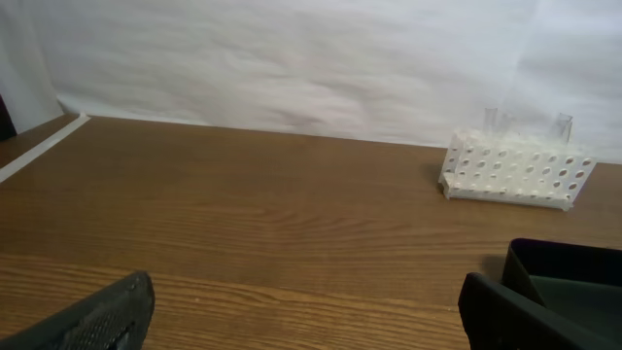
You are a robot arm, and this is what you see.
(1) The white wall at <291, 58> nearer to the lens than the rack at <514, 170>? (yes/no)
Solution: No.
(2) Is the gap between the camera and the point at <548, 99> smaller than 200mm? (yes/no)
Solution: No.
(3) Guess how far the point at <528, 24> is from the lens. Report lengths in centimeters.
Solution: 51.0cm.
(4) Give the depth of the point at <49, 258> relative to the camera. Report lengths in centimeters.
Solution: 32.8cm.
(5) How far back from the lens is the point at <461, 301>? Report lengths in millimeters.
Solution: 95mm.
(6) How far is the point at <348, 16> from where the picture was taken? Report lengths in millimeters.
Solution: 526mm.
